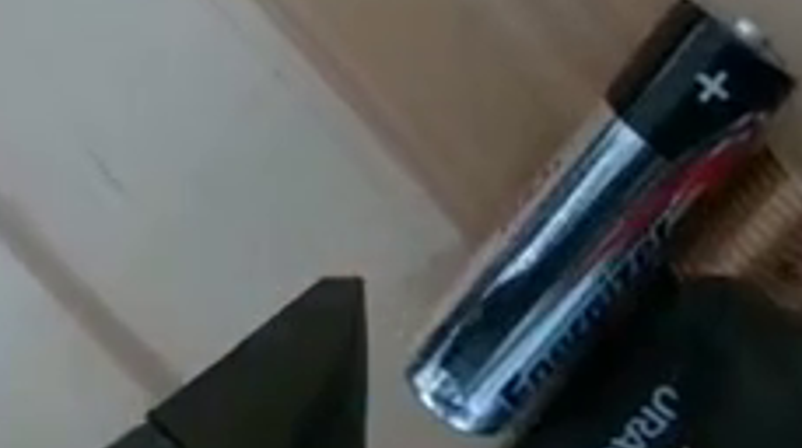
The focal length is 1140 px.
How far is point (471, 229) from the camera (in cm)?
12.3
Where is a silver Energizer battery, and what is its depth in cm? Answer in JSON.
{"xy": [702, 82], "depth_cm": 10.2}
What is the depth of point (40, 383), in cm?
14.0
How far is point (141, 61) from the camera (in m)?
0.124
